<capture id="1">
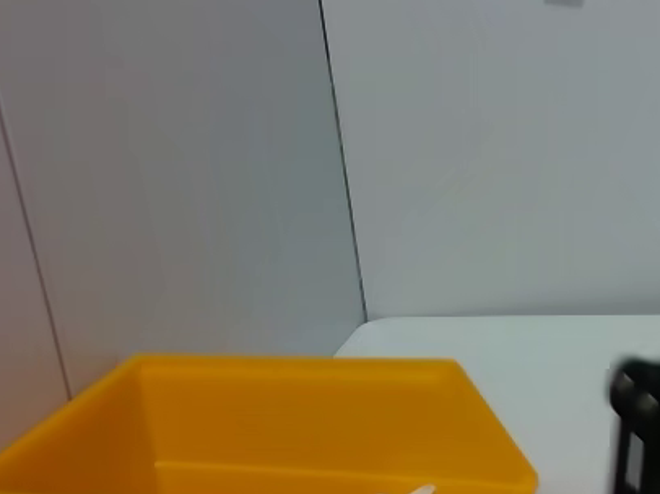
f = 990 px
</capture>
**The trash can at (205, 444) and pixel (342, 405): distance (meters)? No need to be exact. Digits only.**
0.08

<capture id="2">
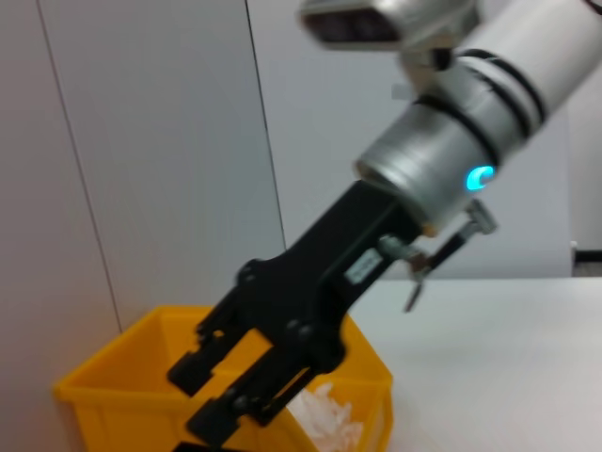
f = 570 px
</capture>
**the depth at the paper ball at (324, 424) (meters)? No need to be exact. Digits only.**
0.44

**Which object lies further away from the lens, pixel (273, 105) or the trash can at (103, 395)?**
pixel (273, 105)

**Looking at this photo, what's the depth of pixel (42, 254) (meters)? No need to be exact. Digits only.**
0.41

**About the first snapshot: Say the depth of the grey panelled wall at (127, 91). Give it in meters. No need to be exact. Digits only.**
0.55

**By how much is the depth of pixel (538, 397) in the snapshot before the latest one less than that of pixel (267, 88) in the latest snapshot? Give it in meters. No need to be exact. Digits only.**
0.12

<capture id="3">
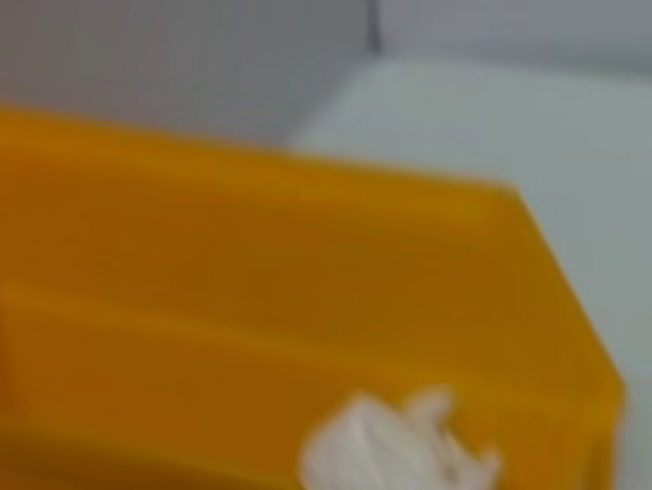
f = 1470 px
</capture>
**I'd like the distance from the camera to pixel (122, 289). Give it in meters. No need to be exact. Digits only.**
0.47

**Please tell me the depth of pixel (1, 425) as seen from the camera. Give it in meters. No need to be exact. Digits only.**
0.33

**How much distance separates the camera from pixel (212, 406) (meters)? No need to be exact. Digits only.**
0.47

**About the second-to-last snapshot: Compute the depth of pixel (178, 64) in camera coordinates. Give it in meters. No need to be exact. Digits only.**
0.60

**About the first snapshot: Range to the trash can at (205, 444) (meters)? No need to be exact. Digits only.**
0.53

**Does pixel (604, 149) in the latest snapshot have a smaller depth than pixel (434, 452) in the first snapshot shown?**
no

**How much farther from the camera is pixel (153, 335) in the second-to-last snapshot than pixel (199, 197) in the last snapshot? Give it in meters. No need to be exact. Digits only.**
0.07

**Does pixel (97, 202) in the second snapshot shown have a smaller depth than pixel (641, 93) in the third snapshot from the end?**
yes

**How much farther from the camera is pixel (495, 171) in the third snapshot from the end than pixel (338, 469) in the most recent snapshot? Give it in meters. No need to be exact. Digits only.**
0.41

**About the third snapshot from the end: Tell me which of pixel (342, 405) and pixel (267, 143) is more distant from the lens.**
pixel (267, 143)

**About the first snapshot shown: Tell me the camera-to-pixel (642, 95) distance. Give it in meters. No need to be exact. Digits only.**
0.77

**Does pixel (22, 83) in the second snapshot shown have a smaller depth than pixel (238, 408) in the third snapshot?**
yes

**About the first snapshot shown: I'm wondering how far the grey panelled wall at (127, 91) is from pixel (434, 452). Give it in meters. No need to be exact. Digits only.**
0.26

